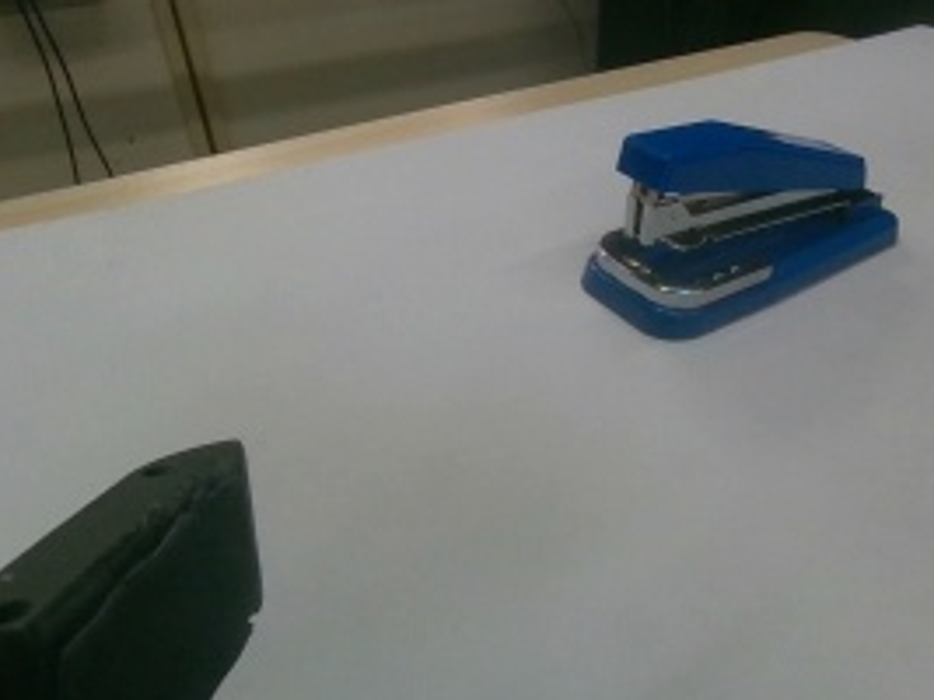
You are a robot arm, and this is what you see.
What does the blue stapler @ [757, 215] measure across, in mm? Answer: 69 millimetres.
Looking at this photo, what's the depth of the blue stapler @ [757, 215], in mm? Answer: 281 millimetres.
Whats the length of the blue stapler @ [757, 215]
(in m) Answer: 0.108 metres.
